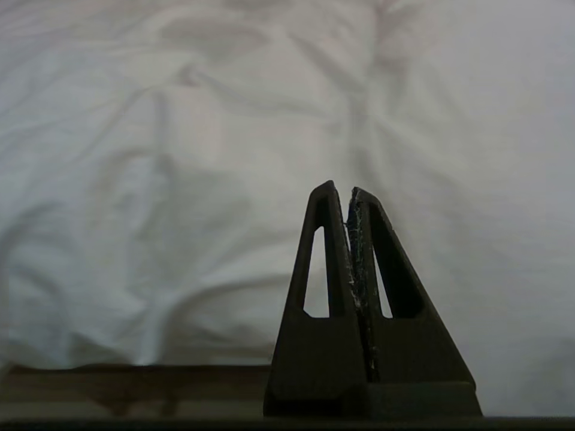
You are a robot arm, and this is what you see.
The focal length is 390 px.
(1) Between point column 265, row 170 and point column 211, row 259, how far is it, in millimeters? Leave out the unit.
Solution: 91
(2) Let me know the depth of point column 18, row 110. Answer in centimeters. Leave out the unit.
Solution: 44.2
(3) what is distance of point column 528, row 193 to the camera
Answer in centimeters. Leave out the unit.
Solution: 29.8
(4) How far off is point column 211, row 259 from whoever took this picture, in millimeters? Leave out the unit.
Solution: 336
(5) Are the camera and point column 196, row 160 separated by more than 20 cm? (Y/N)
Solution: Y
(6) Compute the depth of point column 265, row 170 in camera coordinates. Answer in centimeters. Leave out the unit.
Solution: 35.1
